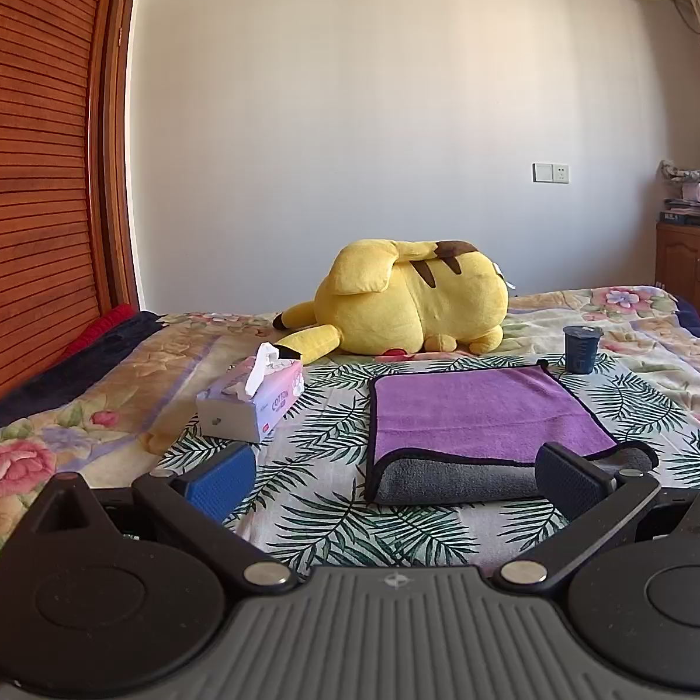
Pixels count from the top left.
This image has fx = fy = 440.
- Determine whether the large yellow plush toy is wider than 0.47 meters.
- No.
- Guess the length of the large yellow plush toy. Tell me briefly.
- Approximately 0.414 meters.
- What depth would a depth sensor at the camera report for the floral bedspread located at (x=110, y=435)? Tell me briefly.
- It's about 0.461 meters away.
- If you stretched a string from the pink tissue pack located at (x=230, y=413) straight to the floral bedspread located at (x=110, y=435), how long would it be? Tell me briefly.
- About 0.190 meters apart.
- Which is farther from the spot the photo was taken from, the pink tissue pack located at (x=230, y=413) or the small dark blue cylinder? Tell me briefly.
- That's the small dark blue cylinder.
- If I'm looking through this camera, how far away is the large yellow plush toy? Tell me briefly.
- That's 0.778 meters.
